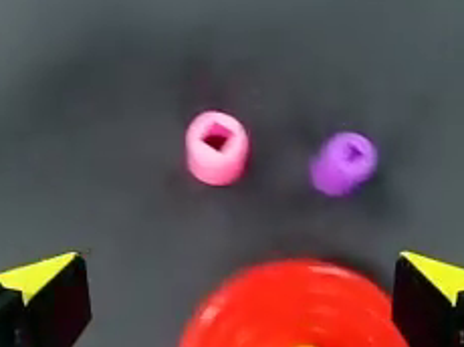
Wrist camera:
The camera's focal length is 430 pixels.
Operator: If this photo were mirrored horizontally, which would appear on the left, the pink cylinder at (214, 136) or the small purple plastic cylinder at (345, 164)? Answer in JSON.
Robot: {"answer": "the small purple plastic cylinder"}
Operator: Is the pink cylinder at (214, 136)'s center x pixel coordinate greater than the small purple plastic cylinder at (345, 164)'s? Answer in JSON.
Robot: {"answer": "no"}
